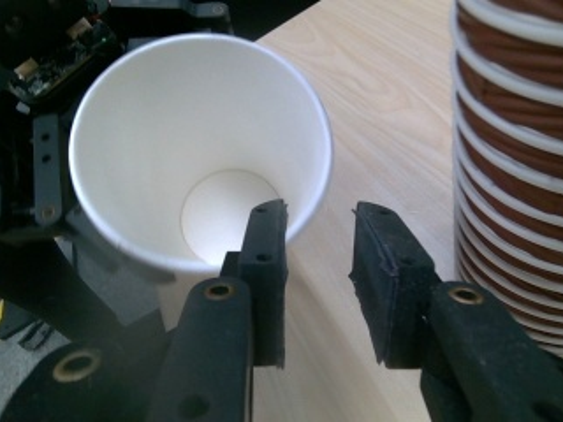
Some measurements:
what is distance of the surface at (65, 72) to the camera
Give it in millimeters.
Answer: 153 millimeters
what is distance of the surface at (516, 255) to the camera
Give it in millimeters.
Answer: 134 millimeters
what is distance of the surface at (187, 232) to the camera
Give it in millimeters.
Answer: 196 millimeters
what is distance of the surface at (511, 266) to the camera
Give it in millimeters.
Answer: 144 millimeters
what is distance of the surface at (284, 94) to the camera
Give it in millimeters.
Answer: 152 millimeters
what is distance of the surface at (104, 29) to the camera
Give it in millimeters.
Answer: 161 millimeters
